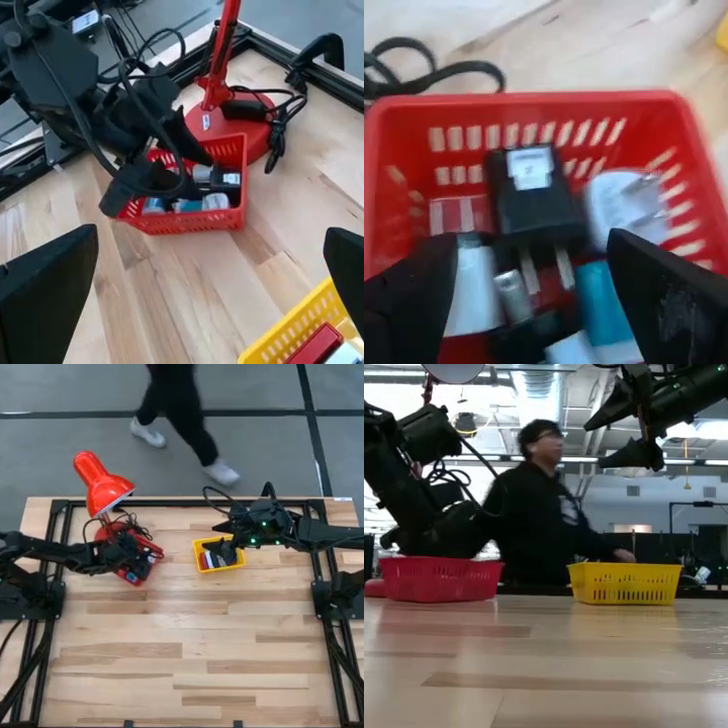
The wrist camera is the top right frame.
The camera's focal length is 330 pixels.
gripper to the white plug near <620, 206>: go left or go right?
Right.
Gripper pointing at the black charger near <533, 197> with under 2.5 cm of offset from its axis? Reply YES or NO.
YES.
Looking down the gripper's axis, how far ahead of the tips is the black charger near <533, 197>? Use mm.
10 mm.
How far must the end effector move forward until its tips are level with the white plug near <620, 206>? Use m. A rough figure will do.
0.01 m.
